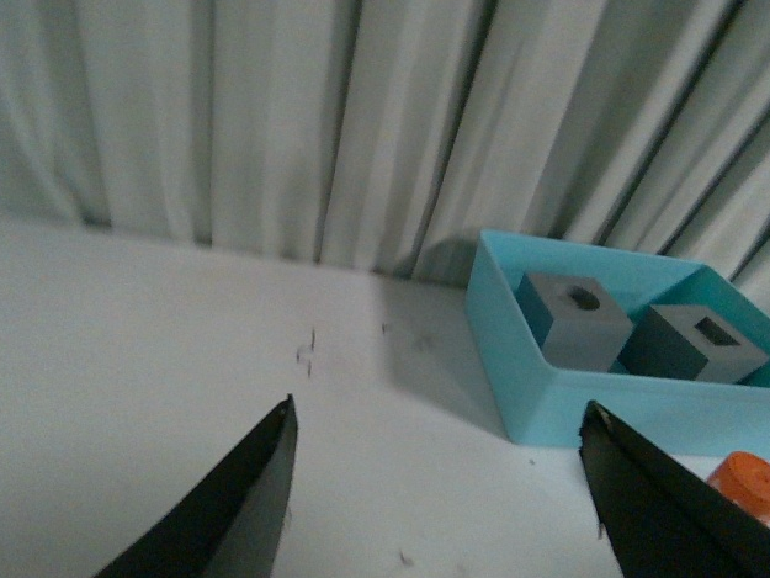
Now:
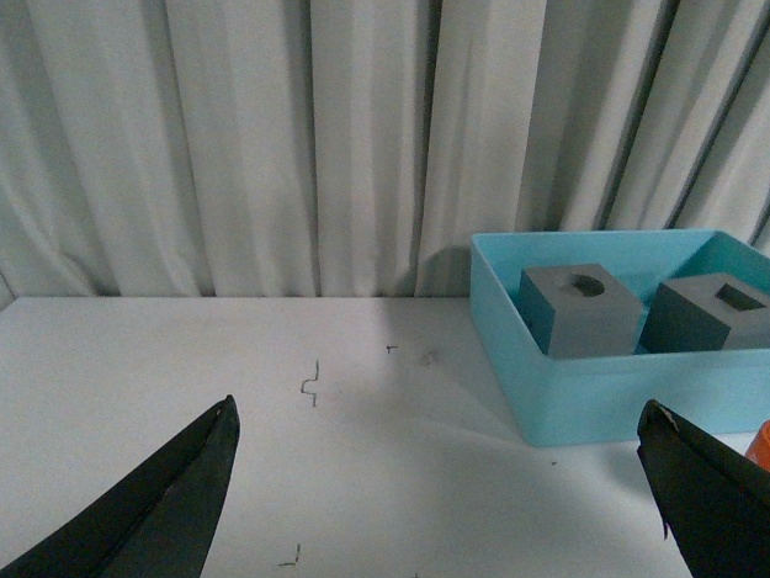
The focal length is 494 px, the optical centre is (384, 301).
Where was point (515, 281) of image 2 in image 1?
[516, 283]
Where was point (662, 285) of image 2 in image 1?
[649, 308]
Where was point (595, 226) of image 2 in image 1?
[595, 241]
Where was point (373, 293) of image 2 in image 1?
[372, 270]
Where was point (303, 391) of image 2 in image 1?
[299, 358]
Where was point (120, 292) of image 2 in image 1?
[111, 226]
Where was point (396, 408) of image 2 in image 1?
[388, 389]
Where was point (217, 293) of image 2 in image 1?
[213, 243]
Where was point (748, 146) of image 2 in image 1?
[749, 191]
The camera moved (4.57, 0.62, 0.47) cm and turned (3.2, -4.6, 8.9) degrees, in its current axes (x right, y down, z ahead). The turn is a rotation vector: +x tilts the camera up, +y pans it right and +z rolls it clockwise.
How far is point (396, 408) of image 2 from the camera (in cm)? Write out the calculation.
In image 1: (388, 389)
Lens distortion: small
Without the rotation = (388, 389) rotated by (-3.2, 4.6, -8.9) degrees = (444, 413)
Shift in x = 444 - 396 = 48 px
Pixels from centre = 444 - 384 = 60 px
Depth = (focal length * move right - pixels from centre * move ahead) / shift = (494 * 4.57 - 60 * 0.47) / 48 = (2257.58 - 28.2) / 48 = 2229.38 / 48 = 46.4 cm
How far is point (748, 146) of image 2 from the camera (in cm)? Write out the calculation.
In image 1: (749, 191)
Lens distortion: small
Without the rotation = (749, 191) rotated by (-3.2, 4.6, -8.9) degrees = (787, 153)
Shift in x = 787 - 748 = 39 px
Pixels from centre = 787 - 384 = 403 px
Depth = (focal length * move right - pixels from centre * move ahead) / shift = (494 * 4.57 - 403 * 0.47) / 39 = (2257.58 - 189.41) / 39 = 2068.17 / 39 = 53.0 cm
